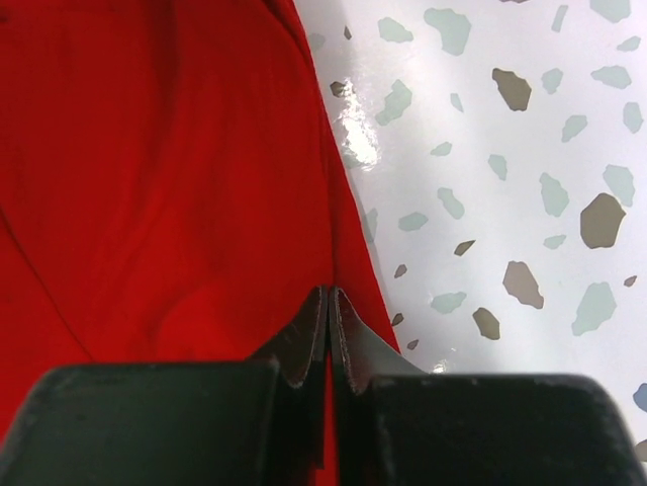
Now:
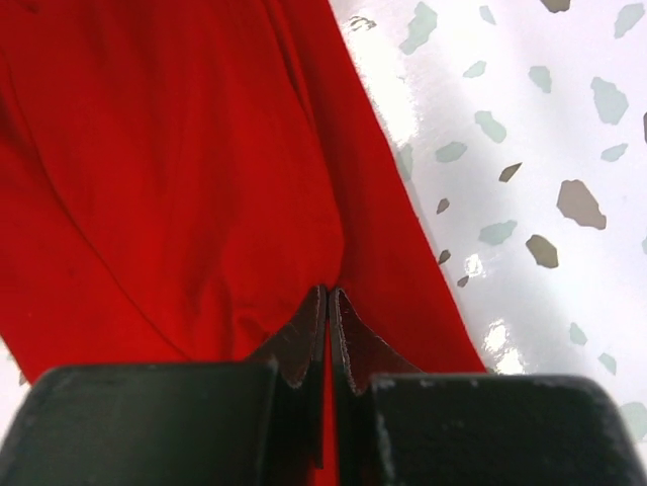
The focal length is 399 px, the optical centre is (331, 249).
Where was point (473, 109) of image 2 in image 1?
[437, 185]
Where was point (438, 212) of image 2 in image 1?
[395, 276]
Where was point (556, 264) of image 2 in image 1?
[498, 337]
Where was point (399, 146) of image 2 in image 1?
[366, 209]
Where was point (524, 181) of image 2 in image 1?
[475, 257]
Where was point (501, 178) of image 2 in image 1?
[456, 252]
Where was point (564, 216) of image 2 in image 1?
[508, 293]
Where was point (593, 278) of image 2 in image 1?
[529, 353]
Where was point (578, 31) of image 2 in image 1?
[533, 131]
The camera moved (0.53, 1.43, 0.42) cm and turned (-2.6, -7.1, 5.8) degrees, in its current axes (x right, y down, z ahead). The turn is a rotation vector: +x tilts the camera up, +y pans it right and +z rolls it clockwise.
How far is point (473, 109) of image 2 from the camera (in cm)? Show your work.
Same point in image 1: (437, 185)
Lens distortion: small
With the camera's turn undone = (437, 185) rotated by (2.6, 7.1, -5.8) degrees = (485, 150)
Parallax in y = 150 − 109 = 41 px
Pixels from centre = 150 − 249 = -99 px
Depth = (focal length × move down − pixels from centre × move ahead) ÷ parallax = (399 × 1.43 − (-99) × 0.42) ÷ 41 = (570.57 − (-41.58)) ÷ 41 = 612.15 ÷ 41 = 14.9 cm
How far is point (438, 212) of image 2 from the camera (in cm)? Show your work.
Same point in image 1: (395, 276)
Lens distortion: small
With the camera's turn undone = (395, 276) rotated by (2.6, 7.1, -5.8) degrees = (448, 249)
Parallax in y = 249 − 212 = 37 px
Pixels from centre = 249 − 249 = 0 px
Depth = (focal length × move down − pixels from centre × move ahead) ÷ parallax = (399 × 1.43 − 0 × 0.42) ÷ 37 = (570.57 − 0) ÷ 37 = 570.57 ÷ 37 = 15.4 cm
